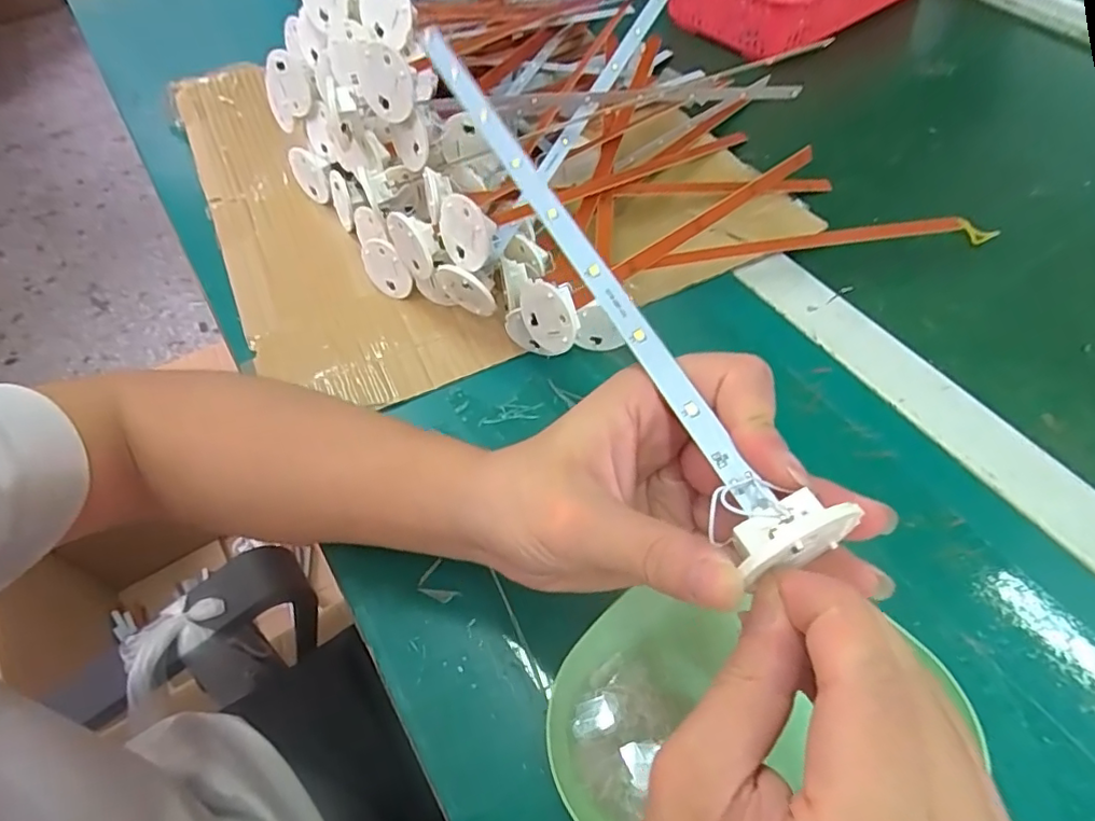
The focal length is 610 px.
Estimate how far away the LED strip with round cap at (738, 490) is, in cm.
21.8
